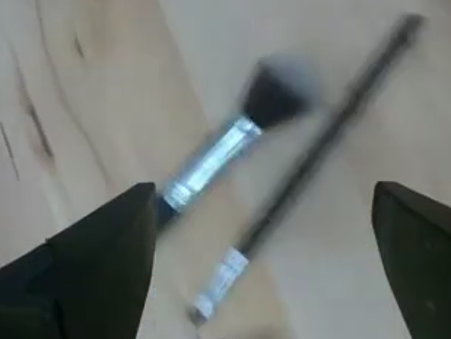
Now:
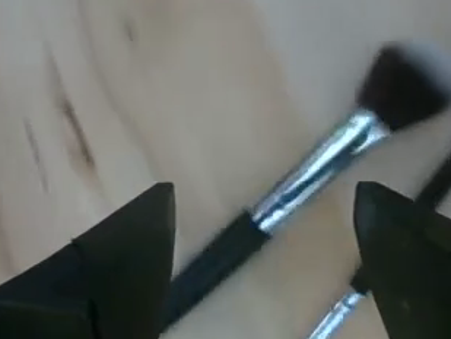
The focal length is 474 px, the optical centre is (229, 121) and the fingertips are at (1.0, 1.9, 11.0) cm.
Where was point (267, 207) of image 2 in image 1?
[178, 190]
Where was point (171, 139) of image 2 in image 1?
[110, 136]
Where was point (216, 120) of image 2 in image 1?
[142, 121]
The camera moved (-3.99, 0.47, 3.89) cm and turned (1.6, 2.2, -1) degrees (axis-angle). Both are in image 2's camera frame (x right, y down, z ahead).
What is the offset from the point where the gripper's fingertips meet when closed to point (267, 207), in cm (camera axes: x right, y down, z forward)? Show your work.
Same point in image 1: (178, 190)
Lens distortion: small
Corrected for the turn = (178, 190) rotated by (-1.6, -2.2, 1) degrees = (158, 203)
Disparity in x = 158 - 267 = -109 px
Pixels from centre = 158 - 229 = -71 px
Depth = (focal length * move right - pixels from centre * move ahead) / disparity = (474 * (-3.99) - (-71) * 3.89) / (-109) = (-1891.26 - (-276.19)) / (-109) = -1615.07 / (-109) = 14.8 cm
Right of the camera = (x - centre x) * depth / focal length = (267 - 229) * 14.8 / 474 = 1.2 cm
Down from the camera = (y - centre y) * depth / focal length = (207 - 121) * 14.8 / 474 = 2.7 cm
From the fingertips = (right, down, depth) - fingertips = (1.2, 2.7, 14.8) - (1.0, 1.9, 11.0) = (0.2, 0.8, 3.8) cm
Would the fingertips close on that exact spot? no
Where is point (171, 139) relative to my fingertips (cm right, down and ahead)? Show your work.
Same point in image 1: (110, 136)
Lens distortion: small
Corrected for the turn = (110, 136) rotated by (-1.6, -2.2, 1) degrees = (90, 147)
Disparity in x = 90 - 171 = -81 px
Pixels from centre = 90 - 229 = -139 px
Depth = (focal length * move right - pixels from centre * move ahead) / disparity = (474 * (-3.99) - (-139) * 3.89) / (-81) = (-1891.26 - (-540.71)) / (-81) = -1350.55 / (-81) = 16.7 cm
Right of the camera = (x - centre x) * depth / focal length = (171 - 229) * 16.7 / 474 = -2.0 cm
Down from the camera = (y - centre y) * depth / focal length = (139 - 121) * 16.7 / 474 = 0.6 cm
From the fingertips = (right, down, depth) - fingertips = (-2.0, 0.6, 16.7) - (1.0, 1.9, 11.0) = (-3.0, -1.3, 5.7) cm
Would the fingertips close on that exact spot? no
